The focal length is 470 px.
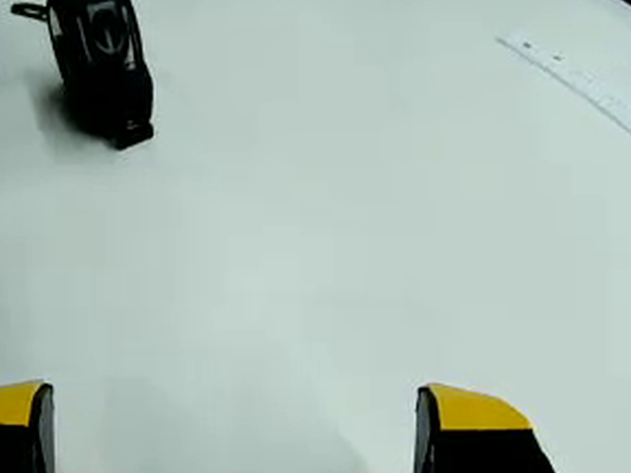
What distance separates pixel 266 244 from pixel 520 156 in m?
0.19

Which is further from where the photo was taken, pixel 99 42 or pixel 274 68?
pixel 274 68

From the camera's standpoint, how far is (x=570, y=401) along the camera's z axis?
18.6cm

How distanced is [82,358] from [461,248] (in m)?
0.18

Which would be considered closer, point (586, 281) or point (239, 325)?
point (239, 325)

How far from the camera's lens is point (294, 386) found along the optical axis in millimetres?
176

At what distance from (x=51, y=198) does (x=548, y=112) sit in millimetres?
363

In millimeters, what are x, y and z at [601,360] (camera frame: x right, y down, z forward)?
(149, 69, 202)

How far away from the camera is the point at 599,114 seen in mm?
359

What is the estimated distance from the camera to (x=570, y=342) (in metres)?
0.21

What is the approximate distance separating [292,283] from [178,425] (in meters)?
0.08

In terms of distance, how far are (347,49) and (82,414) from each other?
316 millimetres

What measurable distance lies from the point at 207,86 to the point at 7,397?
0.813ft

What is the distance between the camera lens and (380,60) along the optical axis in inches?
13.64

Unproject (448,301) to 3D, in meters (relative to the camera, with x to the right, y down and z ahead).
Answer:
(0.063, 0.032, 0.213)

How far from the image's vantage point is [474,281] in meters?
0.22

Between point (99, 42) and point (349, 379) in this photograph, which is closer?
point (349, 379)

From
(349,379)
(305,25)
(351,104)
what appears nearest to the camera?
(349,379)

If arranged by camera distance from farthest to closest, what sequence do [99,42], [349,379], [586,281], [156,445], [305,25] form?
[305,25]
[586,281]
[99,42]
[349,379]
[156,445]

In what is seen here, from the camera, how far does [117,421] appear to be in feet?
0.50

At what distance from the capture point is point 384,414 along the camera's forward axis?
17.4 centimetres

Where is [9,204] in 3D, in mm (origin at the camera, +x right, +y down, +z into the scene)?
(-155, -12, 201)

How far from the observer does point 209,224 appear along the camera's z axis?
0.716 ft
